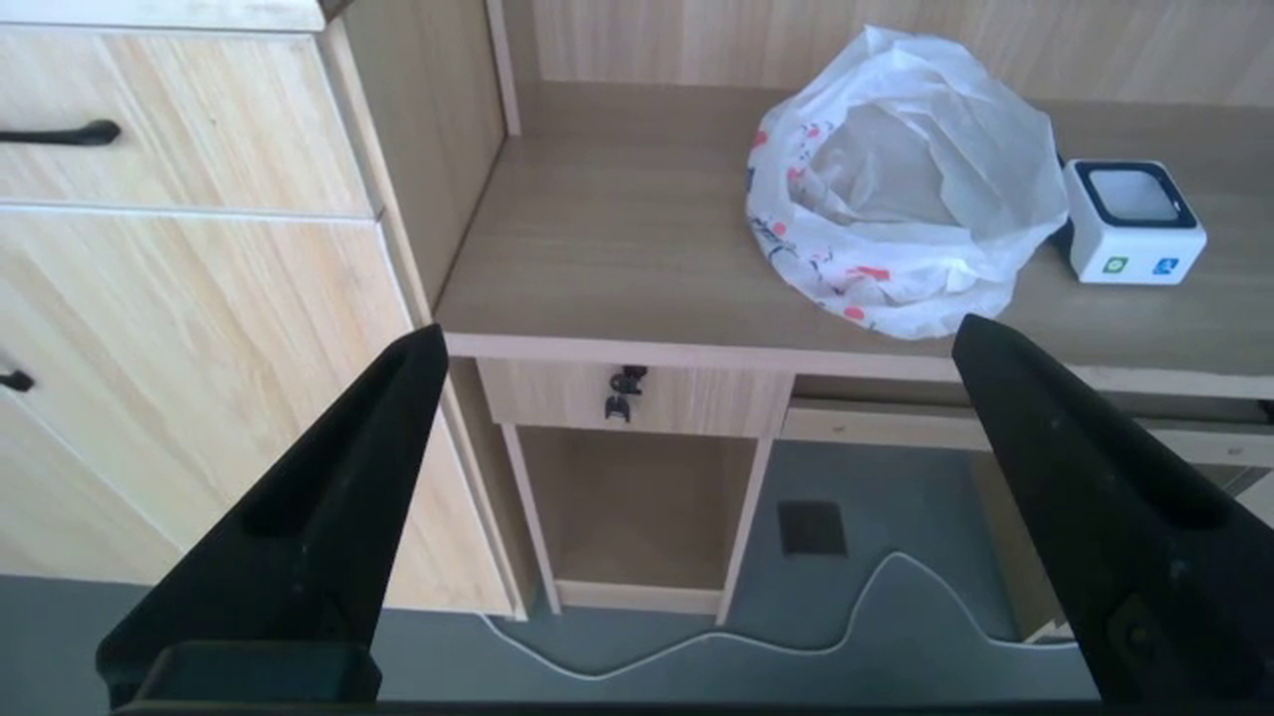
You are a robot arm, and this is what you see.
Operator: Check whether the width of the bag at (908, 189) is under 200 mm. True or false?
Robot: false
